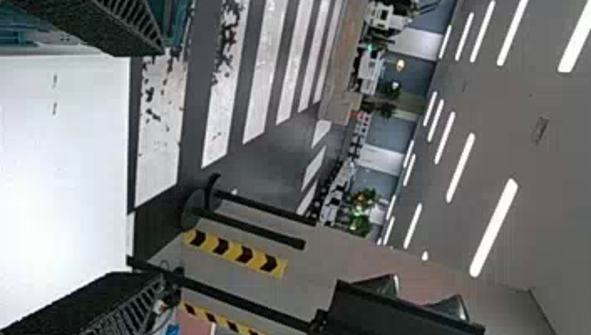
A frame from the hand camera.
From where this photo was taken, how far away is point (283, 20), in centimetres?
approximately 348.2 centimetres
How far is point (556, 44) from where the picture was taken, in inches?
approximately 147.8 inches
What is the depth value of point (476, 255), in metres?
approximately 4.236 metres
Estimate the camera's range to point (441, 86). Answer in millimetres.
approximately 11200 millimetres
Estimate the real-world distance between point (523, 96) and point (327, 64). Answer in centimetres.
approximately 305.4 centimetres
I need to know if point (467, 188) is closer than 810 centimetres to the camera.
yes
